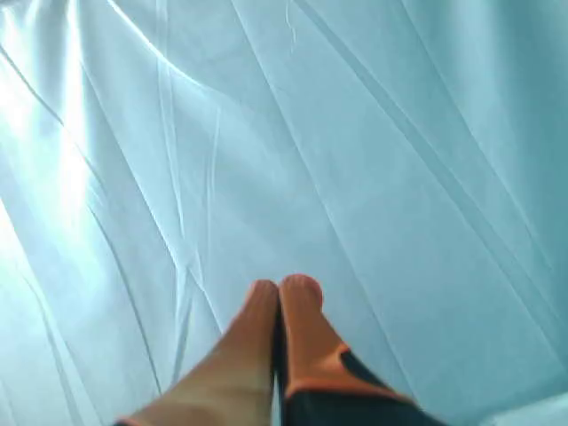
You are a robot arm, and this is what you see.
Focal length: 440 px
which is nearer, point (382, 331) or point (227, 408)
point (227, 408)

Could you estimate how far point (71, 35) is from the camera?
39.7 cm

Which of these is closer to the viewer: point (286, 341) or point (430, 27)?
point (286, 341)

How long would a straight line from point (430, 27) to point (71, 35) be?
30.8 cm

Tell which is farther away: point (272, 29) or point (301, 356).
point (272, 29)

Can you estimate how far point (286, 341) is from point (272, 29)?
31.2 cm

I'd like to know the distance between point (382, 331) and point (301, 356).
24.5 cm

